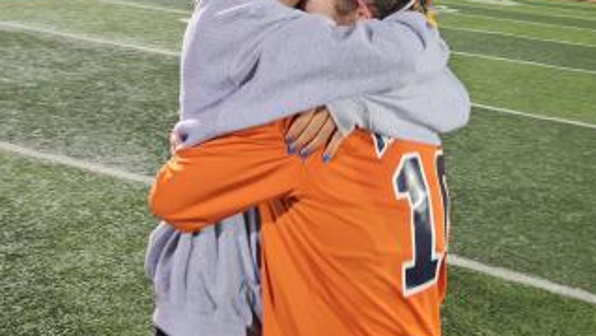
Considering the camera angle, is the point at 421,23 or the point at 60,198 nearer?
the point at 421,23

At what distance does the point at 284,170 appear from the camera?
1.36 meters

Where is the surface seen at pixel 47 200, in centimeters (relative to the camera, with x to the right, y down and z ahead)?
(-168, 22, 512)

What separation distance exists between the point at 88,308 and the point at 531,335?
2282 millimetres

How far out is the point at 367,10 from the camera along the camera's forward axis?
1496 millimetres

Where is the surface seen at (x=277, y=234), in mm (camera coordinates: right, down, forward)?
(-38, 129, 1453)

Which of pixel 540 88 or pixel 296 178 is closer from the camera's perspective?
pixel 296 178

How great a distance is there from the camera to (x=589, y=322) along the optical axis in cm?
397

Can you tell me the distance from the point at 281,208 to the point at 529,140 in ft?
21.1

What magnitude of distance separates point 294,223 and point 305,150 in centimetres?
16

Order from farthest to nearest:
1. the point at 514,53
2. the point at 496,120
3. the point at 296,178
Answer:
1. the point at 514,53
2. the point at 496,120
3. the point at 296,178

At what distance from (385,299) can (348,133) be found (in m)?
0.33

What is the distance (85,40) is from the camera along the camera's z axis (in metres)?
10.8

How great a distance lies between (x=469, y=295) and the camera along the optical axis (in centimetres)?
418

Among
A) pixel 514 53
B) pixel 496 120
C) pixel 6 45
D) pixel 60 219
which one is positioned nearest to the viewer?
pixel 60 219

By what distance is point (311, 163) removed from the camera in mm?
1354

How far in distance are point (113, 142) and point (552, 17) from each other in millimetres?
17662

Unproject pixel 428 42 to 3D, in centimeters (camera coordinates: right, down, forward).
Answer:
(26, -25, 141)

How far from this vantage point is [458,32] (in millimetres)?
15886

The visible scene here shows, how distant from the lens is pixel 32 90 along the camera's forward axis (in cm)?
787

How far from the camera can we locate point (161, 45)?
11059 mm

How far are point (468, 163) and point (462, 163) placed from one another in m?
0.06

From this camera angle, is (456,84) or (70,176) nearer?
(456,84)
